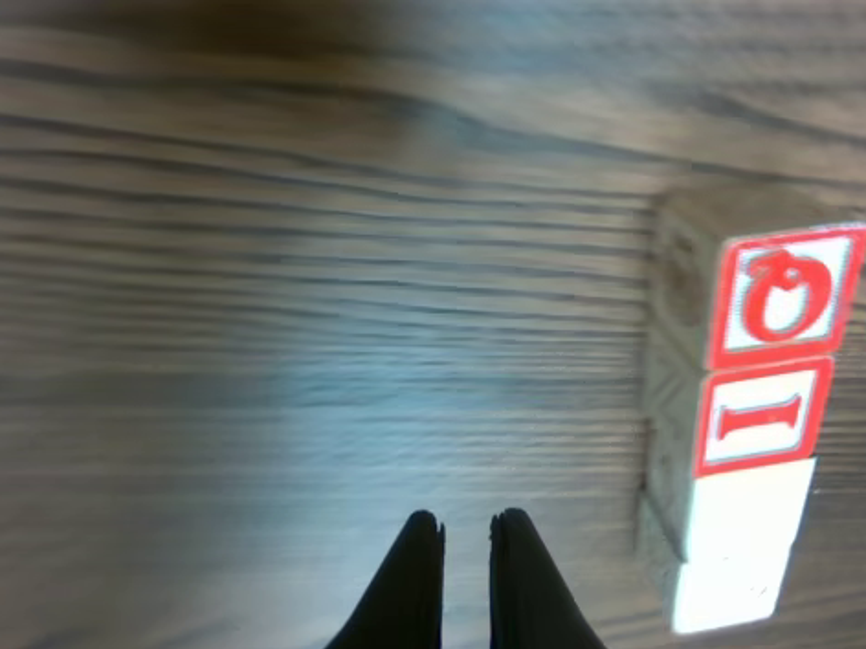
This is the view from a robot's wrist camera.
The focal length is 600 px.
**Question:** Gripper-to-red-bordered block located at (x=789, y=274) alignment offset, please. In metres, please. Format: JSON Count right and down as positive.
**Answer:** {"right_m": 0.065, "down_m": -0.031}

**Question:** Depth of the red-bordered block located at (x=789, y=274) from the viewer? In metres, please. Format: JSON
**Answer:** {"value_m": 0.116}

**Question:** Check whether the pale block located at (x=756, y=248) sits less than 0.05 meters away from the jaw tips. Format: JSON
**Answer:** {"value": false}

